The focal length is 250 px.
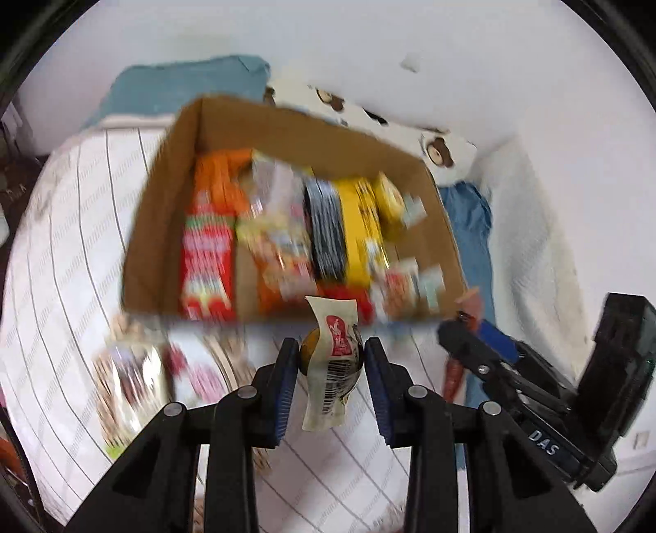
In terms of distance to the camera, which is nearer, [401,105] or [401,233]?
[401,233]

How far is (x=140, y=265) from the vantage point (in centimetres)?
15.9

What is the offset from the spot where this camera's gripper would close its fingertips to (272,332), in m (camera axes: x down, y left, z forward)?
(0.027, 0.065, 0.145)

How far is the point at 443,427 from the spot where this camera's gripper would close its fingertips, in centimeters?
8.0

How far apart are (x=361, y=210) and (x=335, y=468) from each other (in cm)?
35.0

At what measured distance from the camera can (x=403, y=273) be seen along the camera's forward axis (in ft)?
1.05

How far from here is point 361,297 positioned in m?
0.29

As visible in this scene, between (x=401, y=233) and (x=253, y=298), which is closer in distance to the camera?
(x=253, y=298)

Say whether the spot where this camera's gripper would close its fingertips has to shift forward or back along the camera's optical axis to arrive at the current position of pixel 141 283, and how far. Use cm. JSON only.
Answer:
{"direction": "forward", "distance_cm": 3.1}

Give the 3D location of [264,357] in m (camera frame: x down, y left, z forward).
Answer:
(0.090, 0.074, 0.267)

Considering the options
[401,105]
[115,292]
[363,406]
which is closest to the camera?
[115,292]

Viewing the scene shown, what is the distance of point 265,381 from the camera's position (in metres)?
0.09

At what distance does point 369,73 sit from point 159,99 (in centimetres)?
79.7

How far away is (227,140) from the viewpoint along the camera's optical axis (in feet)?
0.85

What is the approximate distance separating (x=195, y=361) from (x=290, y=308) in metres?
0.12

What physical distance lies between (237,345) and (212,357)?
3.2 cm

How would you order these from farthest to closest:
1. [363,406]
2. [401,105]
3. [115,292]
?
[401,105], [363,406], [115,292]

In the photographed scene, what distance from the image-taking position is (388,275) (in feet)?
1.02

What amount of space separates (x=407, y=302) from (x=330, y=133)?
23.5 cm

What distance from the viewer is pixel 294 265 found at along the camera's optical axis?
26.8cm

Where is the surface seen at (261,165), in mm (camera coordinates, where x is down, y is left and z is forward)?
(-143, 87, 291)

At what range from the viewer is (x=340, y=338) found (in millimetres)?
112

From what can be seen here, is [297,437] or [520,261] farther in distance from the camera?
[520,261]

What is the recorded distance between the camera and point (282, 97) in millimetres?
735

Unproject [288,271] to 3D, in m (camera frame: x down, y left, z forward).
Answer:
(-0.006, 0.044, 0.262)

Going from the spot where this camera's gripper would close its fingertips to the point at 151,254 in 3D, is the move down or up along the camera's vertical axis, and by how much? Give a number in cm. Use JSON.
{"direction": "up", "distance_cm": 5.5}

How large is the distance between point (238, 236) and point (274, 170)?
0.10 m
